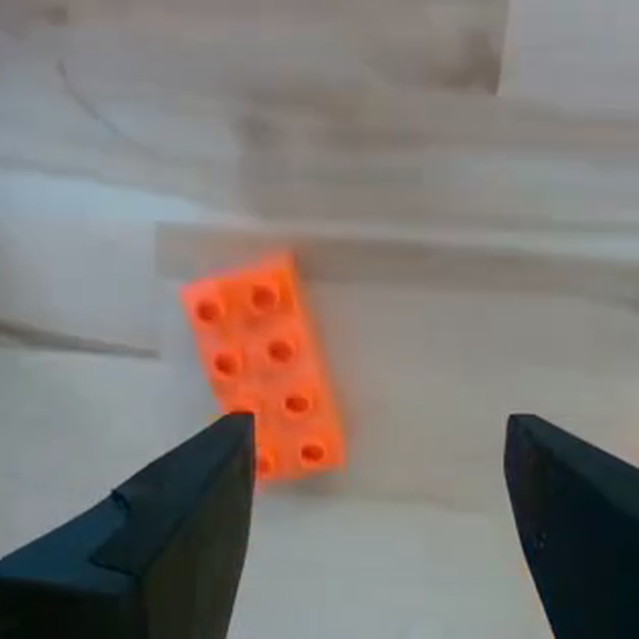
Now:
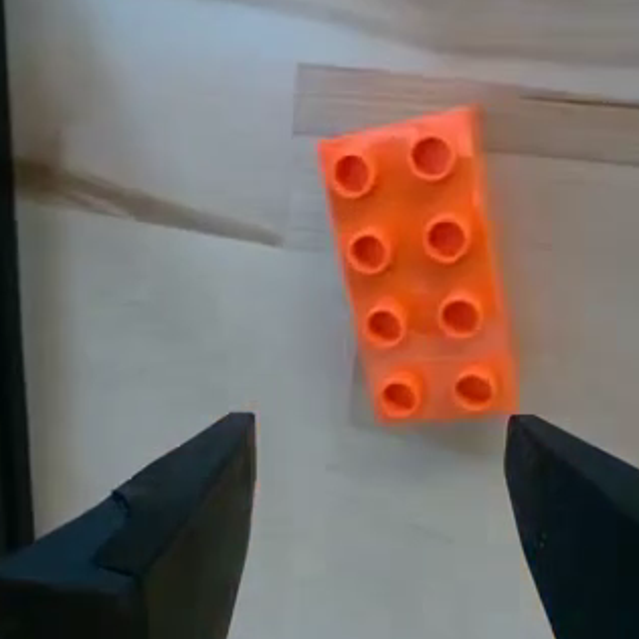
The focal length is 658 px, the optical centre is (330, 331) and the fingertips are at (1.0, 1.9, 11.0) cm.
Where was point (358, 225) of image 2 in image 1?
[217, 346]
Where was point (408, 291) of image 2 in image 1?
[258, 389]
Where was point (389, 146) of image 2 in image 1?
[233, 294]
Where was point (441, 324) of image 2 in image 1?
[285, 410]
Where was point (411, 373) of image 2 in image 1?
[265, 445]
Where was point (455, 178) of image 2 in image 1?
[282, 313]
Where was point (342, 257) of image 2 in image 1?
[207, 368]
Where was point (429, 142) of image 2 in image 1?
[261, 292]
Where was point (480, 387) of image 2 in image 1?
[316, 451]
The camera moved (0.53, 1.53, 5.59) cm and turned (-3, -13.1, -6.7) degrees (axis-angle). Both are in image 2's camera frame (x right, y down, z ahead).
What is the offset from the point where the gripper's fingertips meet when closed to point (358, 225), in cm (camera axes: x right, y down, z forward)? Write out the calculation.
In image 1: (217, 346)
Lens distortion: small
Corrected for the turn = (217, 346) rotated by (3, 13.1, 6.7) degrees = (369, 307)
Parallax in y = 307 − 225 = 82 px
Pixels from centre = 307 − 331 = -24 px
Depth = (focal length × move down − pixels from centre × move ahead) ÷ parallax = (658 × 1.53 − (-24) × 5.59) ÷ 82 = (1006.74 − (-134.16)) ÷ 82 = 1140.9 ÷ 82 = 13.9 cm
Right of the camera = (x − centre x) × depth ÷ focal length = (358 − 330) × 13.9 ÷ 658 = 0.6 cm
Down from the camera = (y − centre y) × depth ÷ focal length = (225 − 331) × 13.9 ÷ 658 = -2.2 cm
Offset = (right, down, depth) − fingertips = (0.6, -2.2, 13.9) − (1.0, 1.9, 11.0) = (-0.4, -4.1, 2.9) cm
Between the fingers? no
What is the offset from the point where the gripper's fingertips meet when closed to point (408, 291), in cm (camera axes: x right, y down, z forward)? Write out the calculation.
In image 1: (258, 389)
Lens distortion: small
Corrected for the turn = (258, 389) rotated by (3, 13.1, 6.7) degrees = (405, 354)
Parallax in y = 354 − 291 = 63 px
Pixels from centre = 354 − 331 = 23 px
Depth = (focal length × move down − pixels from centre × move ahead) ÷ parallax = (658 × 1.53 − 23 × 5.59) ÷ 63 = (1006.74 − 128.57) ÷ 63 = 878.17 ÷ 63 = 13.9 cm
Right of the camera = (x − centre x) × depth ÷ focal length = (408 − 330) × 13.9 ÷ 658 = 1.6 cm
Down from the camera = (y − centre y) × depth ÷ focal length = (291 − 331) × 13.9 ÷ 658 = -0.8 cm
Offset = (right, down, depth) − fingertips = (1.6, -0.8, 13.9) − (1.0, 1.9, 11.0) = (0.6, -2.7, 2.9) cm
Between the fingers? no
